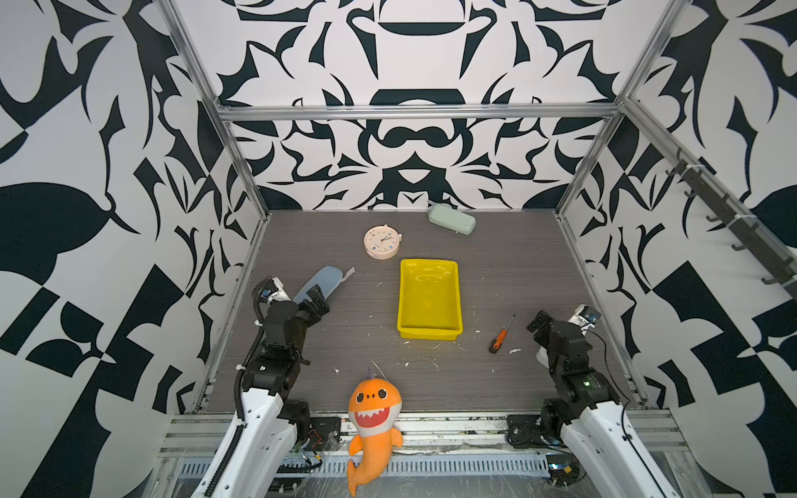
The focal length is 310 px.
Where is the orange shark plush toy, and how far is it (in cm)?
(375, 404), 71.6 cm
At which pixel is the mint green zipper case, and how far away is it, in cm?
(463, 223), 117.4 cm
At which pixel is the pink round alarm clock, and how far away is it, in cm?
(382, 242), 110.2 cm
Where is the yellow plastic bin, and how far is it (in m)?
(429, 301), 0.994 m
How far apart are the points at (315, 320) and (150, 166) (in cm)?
51.4
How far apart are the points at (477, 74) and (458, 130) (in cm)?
17.2
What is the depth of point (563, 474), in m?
0.710
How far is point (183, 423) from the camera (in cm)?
78.5
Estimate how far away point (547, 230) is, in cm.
121.7
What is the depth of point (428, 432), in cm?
76.7
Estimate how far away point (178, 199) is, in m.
0.812
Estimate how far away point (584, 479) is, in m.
0.693
